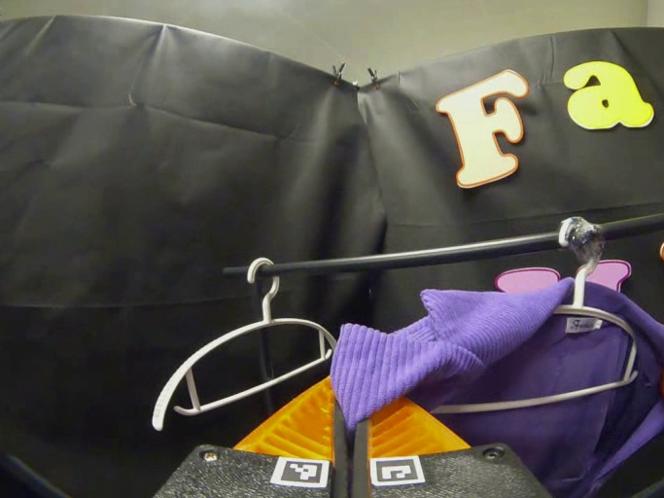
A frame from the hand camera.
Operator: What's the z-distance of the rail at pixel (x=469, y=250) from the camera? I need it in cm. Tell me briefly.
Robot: About 25.5 centimetres.
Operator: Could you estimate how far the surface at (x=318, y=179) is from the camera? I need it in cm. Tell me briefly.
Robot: I'd say 71.7 centimetres.
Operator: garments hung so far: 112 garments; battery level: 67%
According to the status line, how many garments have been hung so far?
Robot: 112 garments
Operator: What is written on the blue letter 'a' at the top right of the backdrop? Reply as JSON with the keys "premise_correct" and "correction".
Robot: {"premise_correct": false, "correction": "The letter 'a' is yellow, not blue, and no writing can be seen on it."}
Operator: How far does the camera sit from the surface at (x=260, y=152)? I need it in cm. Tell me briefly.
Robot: 61.0 centimetres or so.
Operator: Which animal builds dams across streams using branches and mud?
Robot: The beaver builds dams from branches and mud.
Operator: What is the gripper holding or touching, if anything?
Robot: A purple ribbed garment
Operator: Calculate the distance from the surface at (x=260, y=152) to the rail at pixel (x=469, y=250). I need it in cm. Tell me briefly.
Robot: The distance is about 50.4 centimetres.
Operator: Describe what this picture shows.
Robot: A gripper with orange fingers reaches a purple garment on a white hanger, next to an empty white hanger on a dark rail, in front of a black backdrop with colourful letters.
